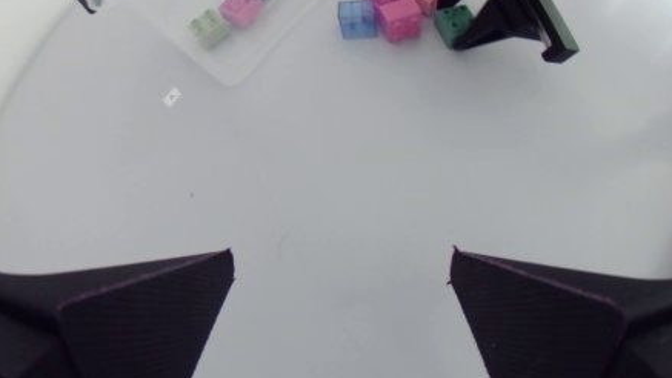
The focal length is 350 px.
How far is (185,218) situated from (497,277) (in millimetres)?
266

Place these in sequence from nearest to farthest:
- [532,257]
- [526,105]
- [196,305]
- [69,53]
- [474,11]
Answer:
[196,305], [532,257], [526,105], [474,11], [69,53]

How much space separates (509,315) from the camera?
7.2 cm

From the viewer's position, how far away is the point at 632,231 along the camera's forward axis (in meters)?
0.21

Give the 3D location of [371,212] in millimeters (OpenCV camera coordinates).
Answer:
(26, 18, 258)

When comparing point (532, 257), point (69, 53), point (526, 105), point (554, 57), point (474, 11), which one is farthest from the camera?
point (69, 53)

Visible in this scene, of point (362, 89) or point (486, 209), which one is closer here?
point (486, 209)

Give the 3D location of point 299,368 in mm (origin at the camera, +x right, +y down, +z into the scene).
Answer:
(-28, 137, 241)

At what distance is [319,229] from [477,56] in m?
0.20

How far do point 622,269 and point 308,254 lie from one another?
26.1 centimetres

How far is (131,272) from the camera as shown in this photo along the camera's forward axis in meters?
0.06

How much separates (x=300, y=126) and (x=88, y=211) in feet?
0.81

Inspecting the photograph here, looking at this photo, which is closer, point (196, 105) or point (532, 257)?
point (532, 257)

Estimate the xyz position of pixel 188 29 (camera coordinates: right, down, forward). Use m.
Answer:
(-0.165, -0.174, 0.332)

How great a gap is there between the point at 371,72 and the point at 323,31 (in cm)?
6.6

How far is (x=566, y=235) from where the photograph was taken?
228mm

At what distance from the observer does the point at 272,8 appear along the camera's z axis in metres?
0.32

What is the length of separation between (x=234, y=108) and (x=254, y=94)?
0.02 meters

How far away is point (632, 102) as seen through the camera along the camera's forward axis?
0.774 ft

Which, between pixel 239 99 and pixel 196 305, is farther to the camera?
pixel 239 99

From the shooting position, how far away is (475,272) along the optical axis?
0.09 m

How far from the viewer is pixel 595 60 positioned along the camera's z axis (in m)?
0.25

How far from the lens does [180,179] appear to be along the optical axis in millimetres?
291
